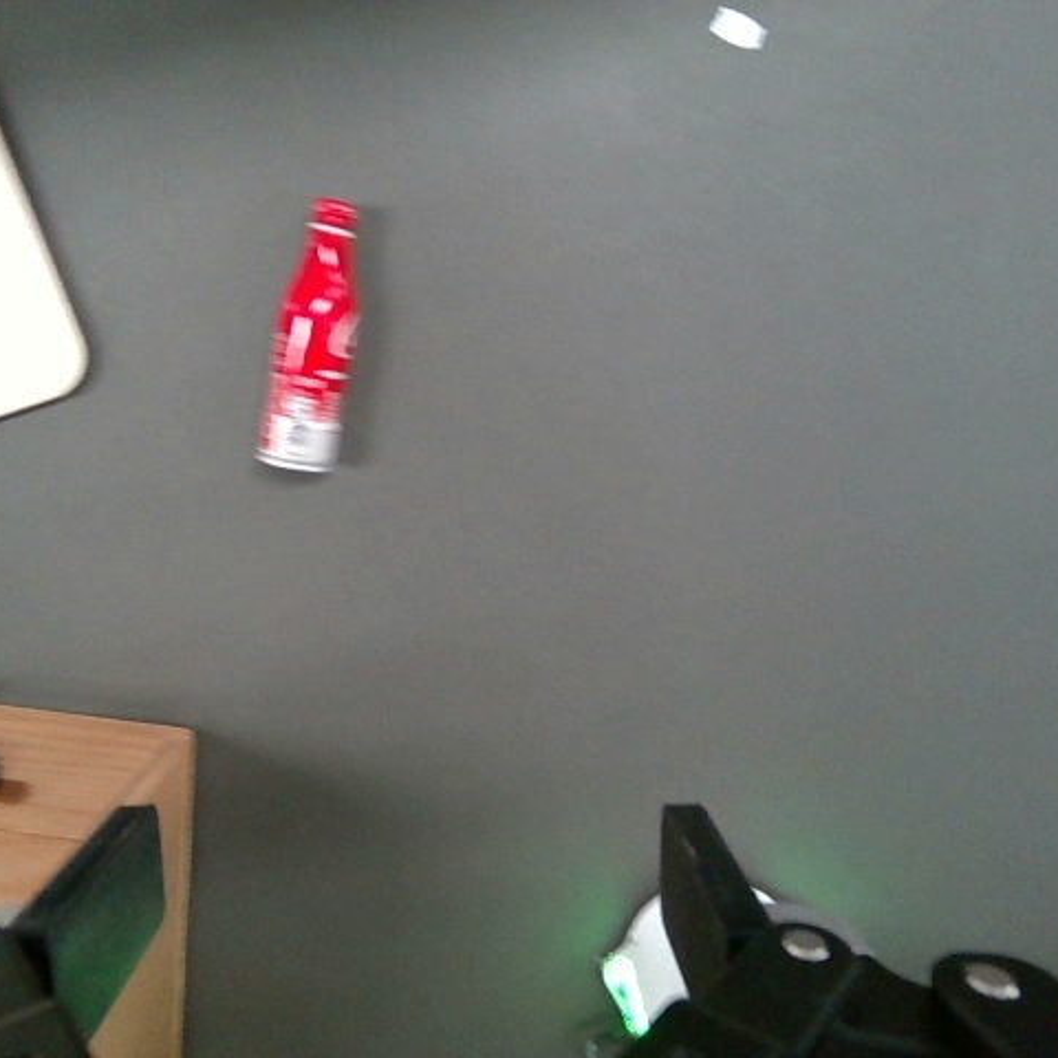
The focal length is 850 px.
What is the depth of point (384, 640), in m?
0.68
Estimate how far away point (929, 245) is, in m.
0.61
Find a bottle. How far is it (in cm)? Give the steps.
Pixel: (316, 342)
Edges: (294, 467), (338, 202)
Apparent size = √((338 - 294)² + (467 - 202)²) = 269 px
Real size ≈ 18.6 cm
Depth = focal length × real size / apparent size = 850 × 18.6 / 269 = 58.8 cm
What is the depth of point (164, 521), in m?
0.66
